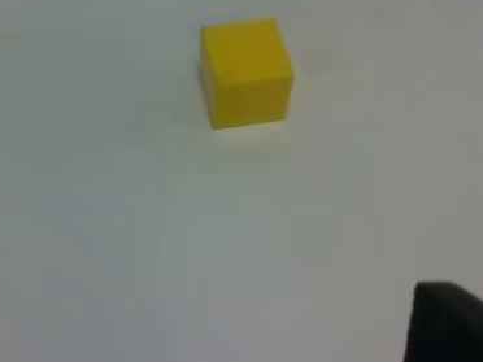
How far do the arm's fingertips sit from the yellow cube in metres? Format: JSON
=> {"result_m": 0.278}
